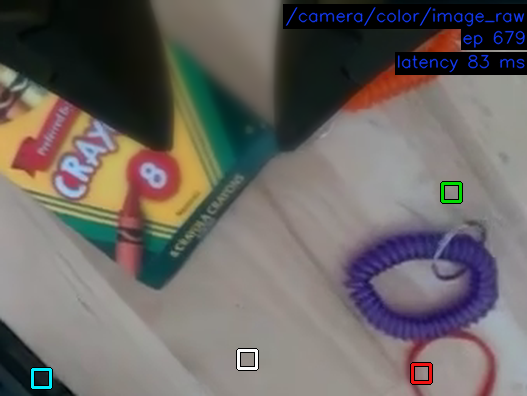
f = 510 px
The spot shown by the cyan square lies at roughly 20.0 cm from the camera.
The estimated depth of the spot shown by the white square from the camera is 19.7 cm.
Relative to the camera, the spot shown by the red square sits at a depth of 19.8 cm.
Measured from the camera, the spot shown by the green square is 18.1 cm away.
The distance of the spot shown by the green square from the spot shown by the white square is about 10.0 cm.
